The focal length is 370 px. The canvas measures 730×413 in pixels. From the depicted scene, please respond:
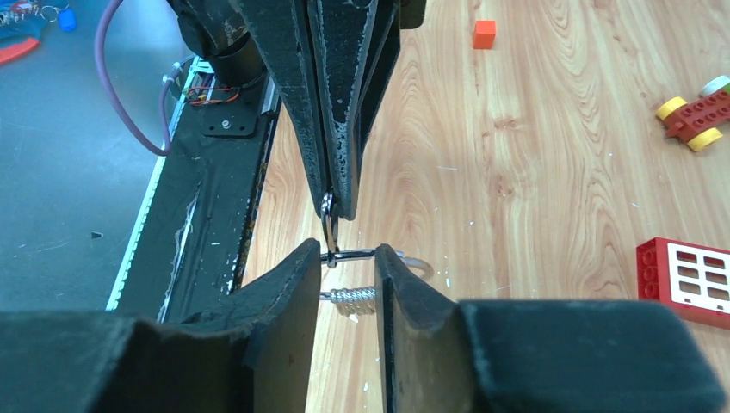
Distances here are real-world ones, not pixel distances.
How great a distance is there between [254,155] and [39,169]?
10.95 inches

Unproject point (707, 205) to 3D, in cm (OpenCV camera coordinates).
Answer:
(36.3, 0.1, 38.4)

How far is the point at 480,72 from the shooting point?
18.92 inches

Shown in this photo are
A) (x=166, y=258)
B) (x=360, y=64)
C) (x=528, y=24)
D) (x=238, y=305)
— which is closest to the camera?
(x=238, y=305)

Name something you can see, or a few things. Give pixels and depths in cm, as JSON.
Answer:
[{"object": "orange cube", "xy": [484, 33], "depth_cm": 48.0}]

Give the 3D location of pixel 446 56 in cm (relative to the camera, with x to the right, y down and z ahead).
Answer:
(11.5, -20.0, 49.7)

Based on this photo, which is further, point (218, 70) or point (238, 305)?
point (218, 70)

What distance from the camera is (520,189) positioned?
407mm

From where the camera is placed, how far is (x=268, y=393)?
7.8 centimetres

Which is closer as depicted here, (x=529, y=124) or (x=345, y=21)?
(x=345, y=21)

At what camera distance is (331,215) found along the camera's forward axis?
135 millimetres

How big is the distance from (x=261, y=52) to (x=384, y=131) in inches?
14.03

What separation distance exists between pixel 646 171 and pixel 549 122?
0.375 feet

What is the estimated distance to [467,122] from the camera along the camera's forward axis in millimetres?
449

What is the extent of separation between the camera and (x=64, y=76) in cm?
53.0

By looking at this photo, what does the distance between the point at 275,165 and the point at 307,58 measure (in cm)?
34.9

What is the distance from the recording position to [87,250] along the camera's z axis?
1.345ft

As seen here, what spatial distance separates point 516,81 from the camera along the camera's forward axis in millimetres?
471
